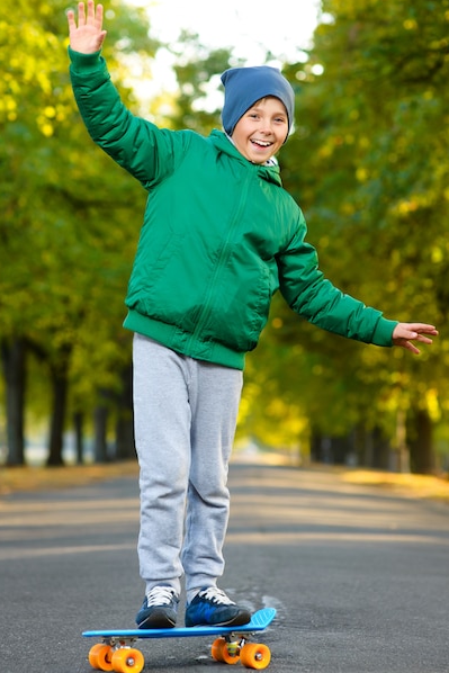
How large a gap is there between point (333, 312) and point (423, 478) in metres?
44.2

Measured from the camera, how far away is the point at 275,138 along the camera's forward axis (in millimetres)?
7628

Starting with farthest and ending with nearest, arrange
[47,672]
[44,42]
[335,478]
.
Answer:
[335,478] → [44,42] → [47,672]

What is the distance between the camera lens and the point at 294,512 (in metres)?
25.8

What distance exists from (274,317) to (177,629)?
44.7m

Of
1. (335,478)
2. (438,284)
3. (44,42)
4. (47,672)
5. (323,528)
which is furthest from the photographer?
(335,478)

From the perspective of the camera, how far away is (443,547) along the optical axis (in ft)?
58.4

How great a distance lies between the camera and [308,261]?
7959 millimetres

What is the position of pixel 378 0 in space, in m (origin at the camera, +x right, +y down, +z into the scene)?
(2.03, -4.42, 25.94)

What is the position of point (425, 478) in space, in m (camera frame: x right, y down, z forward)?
(5.30, 3.74, 51.86)

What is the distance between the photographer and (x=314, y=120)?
43165mm

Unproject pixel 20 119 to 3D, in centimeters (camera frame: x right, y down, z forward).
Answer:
(-330, -351, 3192)

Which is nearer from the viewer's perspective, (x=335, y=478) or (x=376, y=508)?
(x=376, y=508)

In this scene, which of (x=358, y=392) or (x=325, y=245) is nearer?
(x=325, y=245)

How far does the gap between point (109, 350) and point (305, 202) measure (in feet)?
26.4

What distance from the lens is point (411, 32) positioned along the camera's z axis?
2424 centimetres

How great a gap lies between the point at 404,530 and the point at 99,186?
54.1ft

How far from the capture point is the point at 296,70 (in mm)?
34562

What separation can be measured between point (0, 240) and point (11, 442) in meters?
19.1

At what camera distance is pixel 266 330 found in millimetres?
54580

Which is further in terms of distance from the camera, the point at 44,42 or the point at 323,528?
the point at 44,42

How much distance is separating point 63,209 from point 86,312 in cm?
1278

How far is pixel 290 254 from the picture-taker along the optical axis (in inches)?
311
